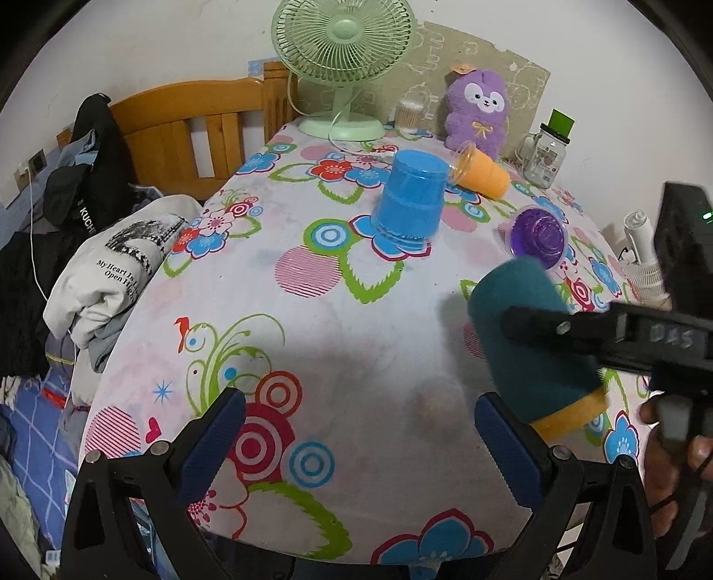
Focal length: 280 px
Which has the lower depth value, the surface at [572, 464] or the surface at [142, 367]? Use a full sentence.
Answer:
For the surface at [572, 464] versus the surface at [142, 367], closer to the camera is the surface at [572, 464].
Which has the lower depth value, the surface at [551, 163] or the surface at [293, 441]? Use a full sentence.
Answer:
For the surface at [551, 163] versus the surface at [293, 441], closer to the camera is the surface at [293, 441].
Which has the lower depth value, the surface at [199, 109] or the surface at [138, 434]? Use a full sentence.
Answer:
For the surface at [199, 109] versus the surface at [138, 434], closer to the camera is the surface at [138, 434].
how far the surface at [293, 441] from the surface at [274, 515]
Round it. Use a full sentence.
Answer:
Measured point to point, the surface at [293, 441] and the surface at [274, 515] are 2 inches apart.
Any idea how far the surface at [142, 367] is from the surface at [572, 464]? Round it. Use a full sentence.
Answer:
The 3D distance between the surface at [142, 367] and the surface at [572, 464] comes to 10 inches.
Report the depth value at the surface at [274, 515]. Round it. Use a full sentence.
Answer:
The range from the camera to the surface at [274, 515] is 4 inches.
